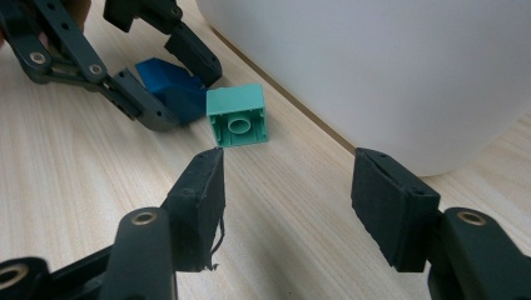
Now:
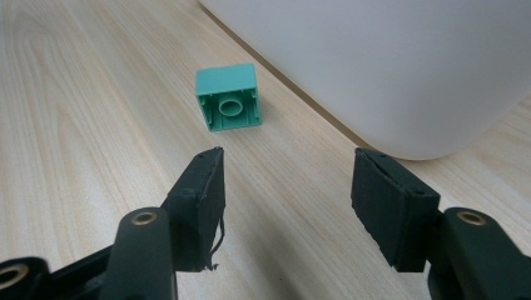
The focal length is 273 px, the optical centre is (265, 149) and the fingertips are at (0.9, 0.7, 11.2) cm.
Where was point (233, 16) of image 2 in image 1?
[241, 38]
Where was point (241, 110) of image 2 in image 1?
[249, 128]
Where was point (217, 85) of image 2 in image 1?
[227, 105]
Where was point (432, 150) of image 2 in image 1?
[434, 165]
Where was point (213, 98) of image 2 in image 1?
[223, 117]
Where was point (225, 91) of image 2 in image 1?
[234, 111]
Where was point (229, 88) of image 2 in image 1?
[238, 108]
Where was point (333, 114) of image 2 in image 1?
[338, 131]
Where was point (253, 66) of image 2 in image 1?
[261, 87]
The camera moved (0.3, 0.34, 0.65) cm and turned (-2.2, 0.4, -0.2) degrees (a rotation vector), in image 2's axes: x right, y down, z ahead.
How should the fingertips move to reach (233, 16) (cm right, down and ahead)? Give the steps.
Same point in image 1: (241, 38)
Lens distortion: small
With the camera's turn undone = (241, 38) rotated by (2.2, -0.4, 0.2) degrees = (239, 25)
Disparity in y = 25 − 16 = 9 px, too small to triangulate
Estimated depth ≈ 19.1 cm
Right of the camera = (x − centre x) × depth ÷ focal length = (233 − 265) × 19.1 ÷ 273 = -2.2 cm
Down from the camera = (y − centre y) × depth ÷ focal length = (16 − 149) × 19.1 ÷ 273 = -9.3 cm
From the fingertips = (right, down, depth) − fingertips = (-2.2, -9.3, 19.1) − (0.9, 0.7, 11.2) = (-3.1, -10.0, 7.9) cm
Between the fingers? no
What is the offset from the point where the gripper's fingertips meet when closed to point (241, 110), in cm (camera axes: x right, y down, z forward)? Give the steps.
Same point in image 1: (249, 128)
Lens distortion: small
With the camera's turn undone = (249, 128) rotated by (2.2, -0.4, 0.2) degrees = (247, 117)
Disparity in y = 117 − 110 = 7 px, too small to triangulate
Estimated depth ≈ 15.4 cm
Right of the camera = (x − centre x) × depth ÷ focal length = (241 − 265) × 15.4 ÷ 273 = -1.4 cm
Down from the camera = (y − centre y) × depth ÷ focal length = (110 − 149) × 15.4 ÷ 273 = -2.2 cm
From the fingertips = (right, down, depth) − fingertips = (-1.4, -2.2, 15.4) − (0.9, 0.7, 11.2) = (-2.3, -2.9, 4.2) cm
Between the fingers? no
